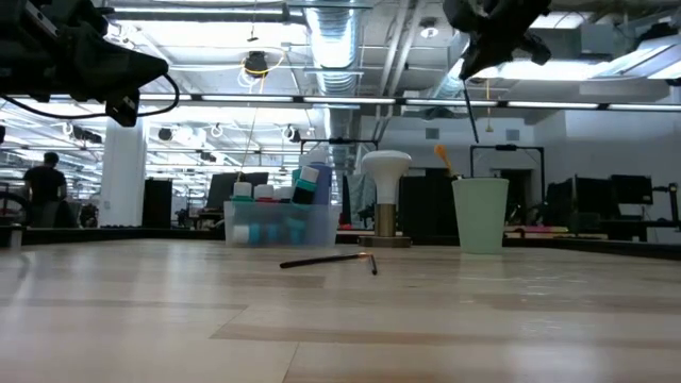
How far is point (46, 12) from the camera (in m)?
0.363
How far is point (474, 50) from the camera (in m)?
0.532
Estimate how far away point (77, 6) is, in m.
0.373
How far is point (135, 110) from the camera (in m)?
0.457
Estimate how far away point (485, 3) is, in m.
0.502
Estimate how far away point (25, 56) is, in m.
0.345
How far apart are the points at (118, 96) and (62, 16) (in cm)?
9.1
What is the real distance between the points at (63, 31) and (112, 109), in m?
0.105
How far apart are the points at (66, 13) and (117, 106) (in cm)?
11.2
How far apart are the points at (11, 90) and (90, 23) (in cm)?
11.0
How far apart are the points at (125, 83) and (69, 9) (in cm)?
9.1
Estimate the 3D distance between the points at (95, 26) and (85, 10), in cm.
2.0
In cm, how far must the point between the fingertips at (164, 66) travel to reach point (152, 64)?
1.2
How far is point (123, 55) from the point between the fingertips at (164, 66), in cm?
3.8
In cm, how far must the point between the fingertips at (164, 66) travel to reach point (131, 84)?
4.1
